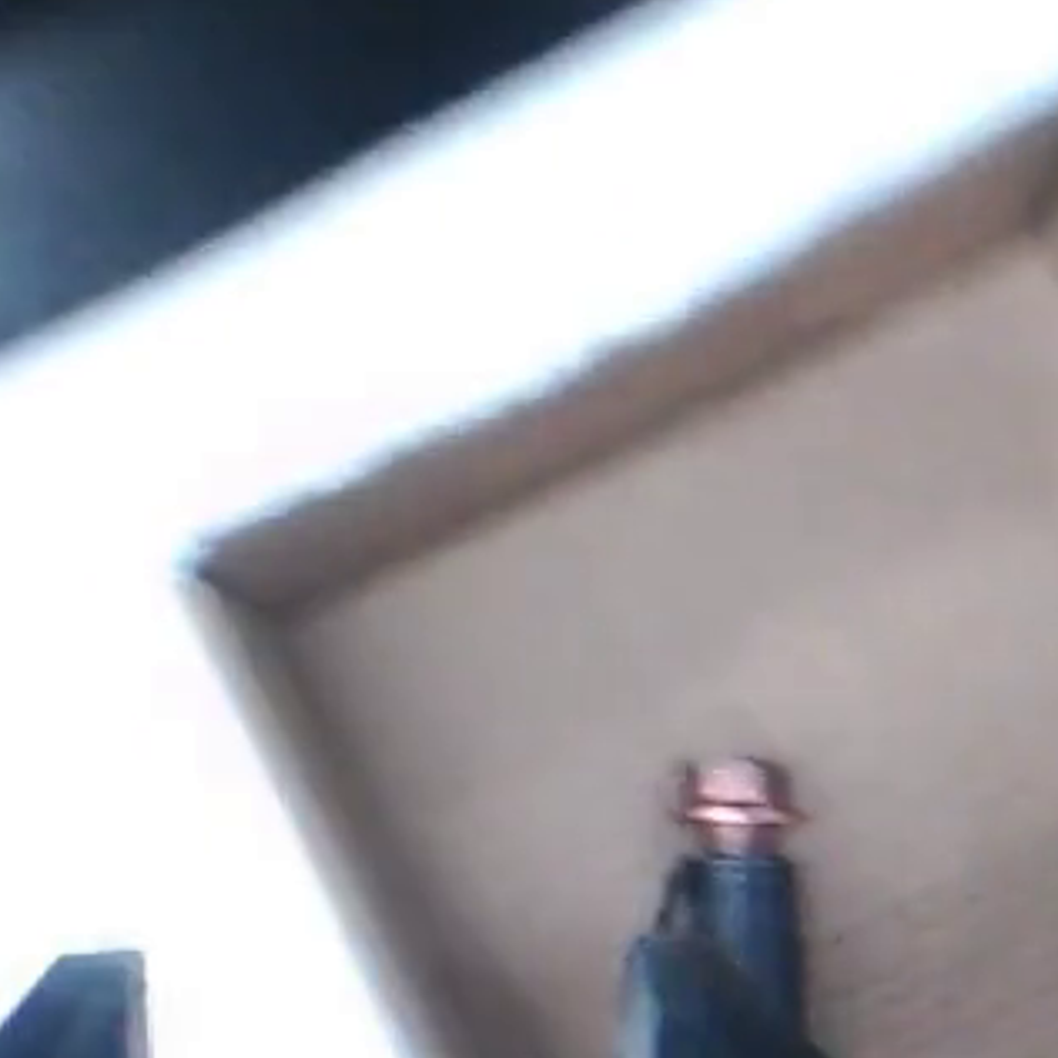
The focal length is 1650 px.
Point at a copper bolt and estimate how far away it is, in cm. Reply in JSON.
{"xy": [734, 801], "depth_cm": 32.4}
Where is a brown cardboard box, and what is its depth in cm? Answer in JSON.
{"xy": [1016, 517], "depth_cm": 32.6}
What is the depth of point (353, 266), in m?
0.364
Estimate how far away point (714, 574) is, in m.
0.336
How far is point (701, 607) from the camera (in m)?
0.335
